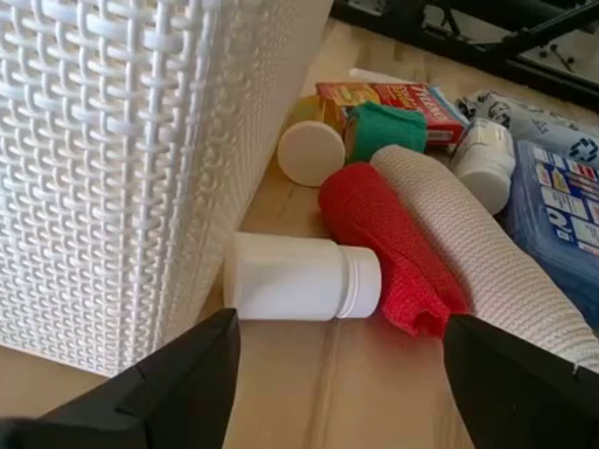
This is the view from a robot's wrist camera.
Give your best guess for how wide the white bottle at (296, 278) is. No need to be exact.
Answer:
38 mm
Give an estimate of the overall length of the white bottle at (296, 278). No need to be exact.
Answer:
74 mm
Range to the white bottle at (296, 278)? No need to be exact.
Answer:
199 mm
